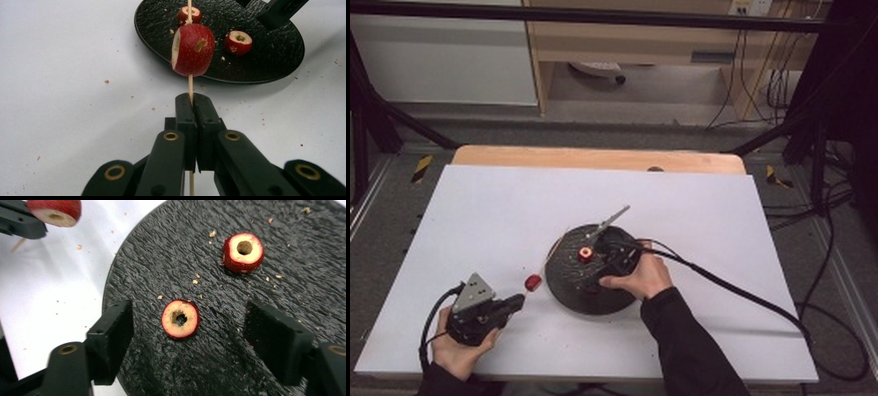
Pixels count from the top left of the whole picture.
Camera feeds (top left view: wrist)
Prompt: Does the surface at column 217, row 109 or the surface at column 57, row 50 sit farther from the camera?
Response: the surface at column 57, row 50

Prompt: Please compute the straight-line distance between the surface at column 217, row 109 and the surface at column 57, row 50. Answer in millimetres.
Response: ~186 mm

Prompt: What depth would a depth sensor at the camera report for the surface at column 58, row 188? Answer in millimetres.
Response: ~119 mm

